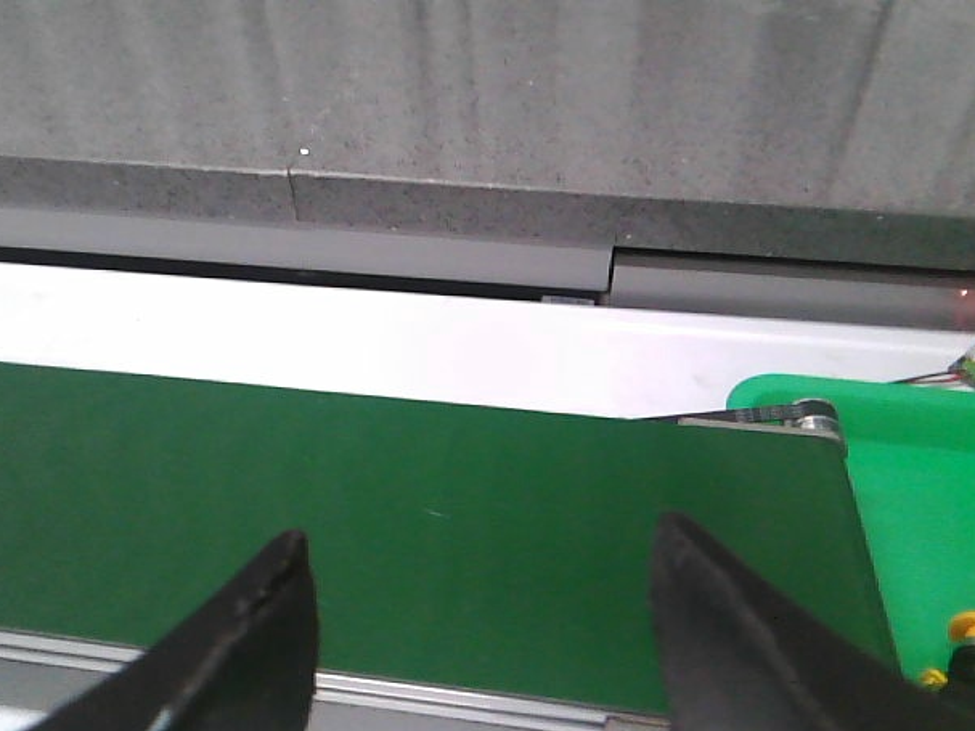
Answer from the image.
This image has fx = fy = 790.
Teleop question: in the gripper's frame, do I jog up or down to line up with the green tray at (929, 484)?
down
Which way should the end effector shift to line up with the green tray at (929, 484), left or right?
right
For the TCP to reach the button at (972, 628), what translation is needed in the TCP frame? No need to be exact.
22 centimeters to the right, then 16 centimeters down, then 20 centimeters forward
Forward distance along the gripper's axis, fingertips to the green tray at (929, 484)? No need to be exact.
30 centimeters
